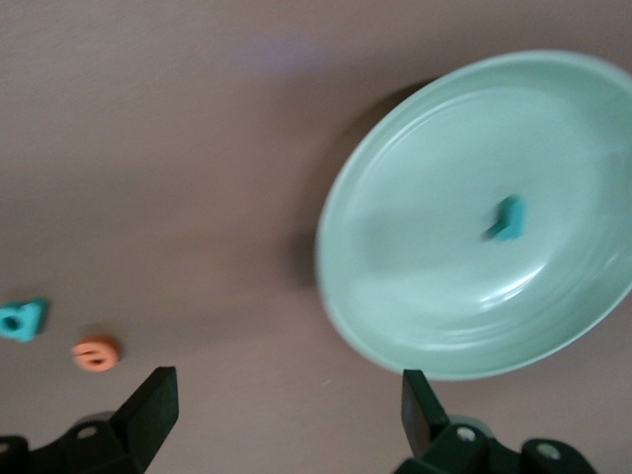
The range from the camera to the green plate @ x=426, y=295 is 0.250 metres.
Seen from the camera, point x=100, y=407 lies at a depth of 0.286 metres.
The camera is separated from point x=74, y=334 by 0.255 metres.
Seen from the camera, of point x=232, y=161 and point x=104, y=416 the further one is point x=104, y=416.
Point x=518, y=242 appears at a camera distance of 0.239 metres.
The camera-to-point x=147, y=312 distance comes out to 0.250 metres.
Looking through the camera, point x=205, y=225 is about 0.225 metres away.
